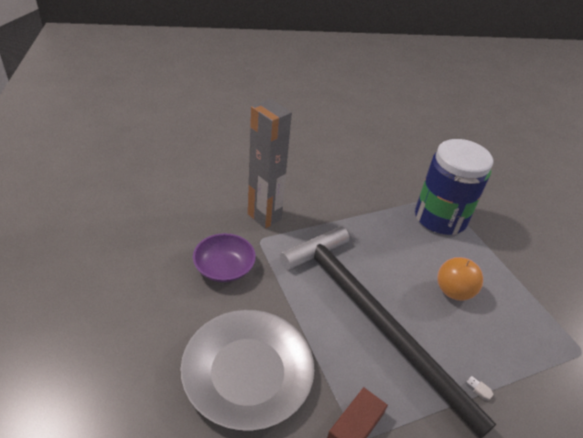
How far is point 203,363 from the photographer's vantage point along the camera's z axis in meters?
0.604

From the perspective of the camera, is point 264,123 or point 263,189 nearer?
point 264,123

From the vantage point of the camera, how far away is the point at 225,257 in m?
0.736

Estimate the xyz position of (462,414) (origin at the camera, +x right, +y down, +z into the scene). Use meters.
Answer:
(0.195, 0.223, 0.578)

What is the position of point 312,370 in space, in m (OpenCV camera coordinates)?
(0.025, 0.181, 0.600)

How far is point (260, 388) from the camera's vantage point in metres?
0.593

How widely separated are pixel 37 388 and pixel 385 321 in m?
0.428

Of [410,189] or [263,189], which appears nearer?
[263,189]

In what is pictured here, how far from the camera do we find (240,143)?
95.5 centimetres

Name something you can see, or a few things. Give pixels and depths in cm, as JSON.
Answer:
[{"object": "plate", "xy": [247, 369], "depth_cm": 60.9}, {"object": "hammer", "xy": [389, 326], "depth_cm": 64.8}, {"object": "plug", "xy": [480, 388], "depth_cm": 61.2}, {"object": "bowl", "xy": [223, 257], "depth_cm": 73.6}]

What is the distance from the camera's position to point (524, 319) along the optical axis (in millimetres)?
706

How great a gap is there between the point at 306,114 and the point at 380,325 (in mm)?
535

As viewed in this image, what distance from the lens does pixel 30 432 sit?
536 mm

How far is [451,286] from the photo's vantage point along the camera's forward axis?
0.690 metres

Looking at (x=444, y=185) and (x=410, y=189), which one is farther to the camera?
(x=410, y=189)

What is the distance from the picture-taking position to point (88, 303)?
2.173ft

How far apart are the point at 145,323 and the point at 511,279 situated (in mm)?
531

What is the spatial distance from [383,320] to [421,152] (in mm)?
438
